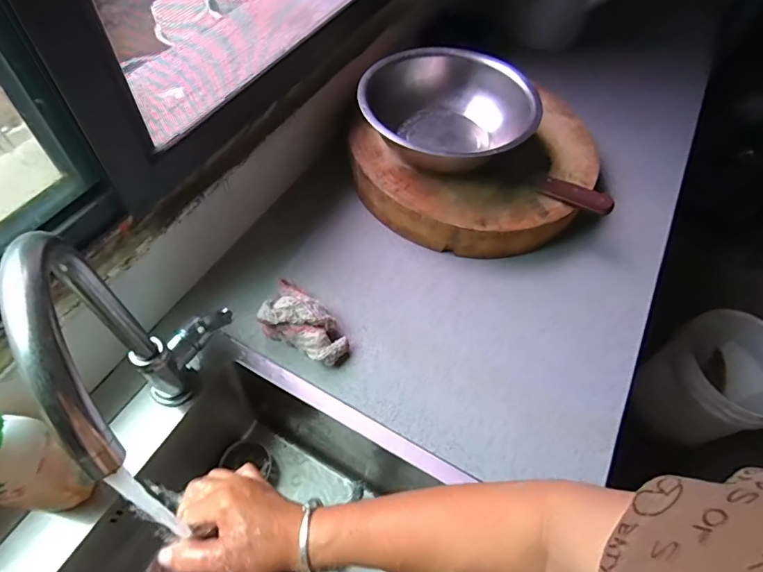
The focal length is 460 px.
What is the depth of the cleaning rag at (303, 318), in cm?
60.1
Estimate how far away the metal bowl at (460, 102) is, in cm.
72.7
